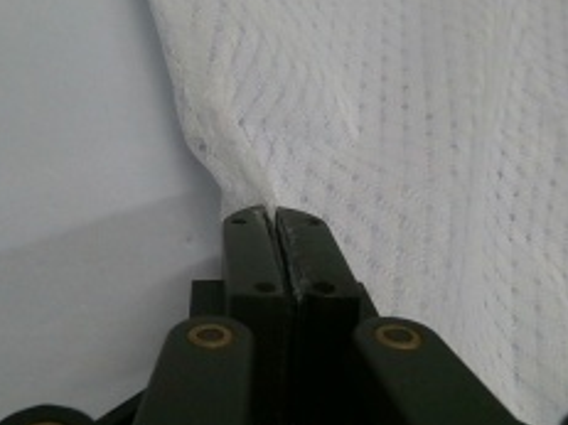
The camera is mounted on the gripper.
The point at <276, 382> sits 8 cm from the camera.
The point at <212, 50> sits 12 cm from the camera.
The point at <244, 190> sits 11 cm from the camera.
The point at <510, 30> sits 21 cm from the camera.
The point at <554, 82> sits 21 cm from the camera.
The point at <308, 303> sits 8 cm from the camera.
